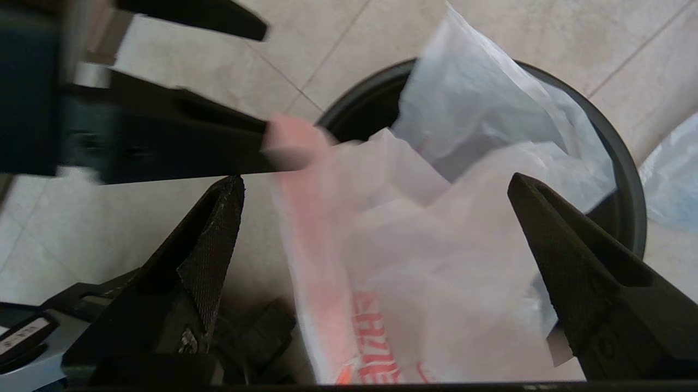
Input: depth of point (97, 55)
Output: Somewhere near 59.2 cm.
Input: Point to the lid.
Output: I can't see the lid here.
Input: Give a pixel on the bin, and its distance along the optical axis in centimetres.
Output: (632, 179), 21.3 cm
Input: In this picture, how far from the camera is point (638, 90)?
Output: 40.4 cm or so.
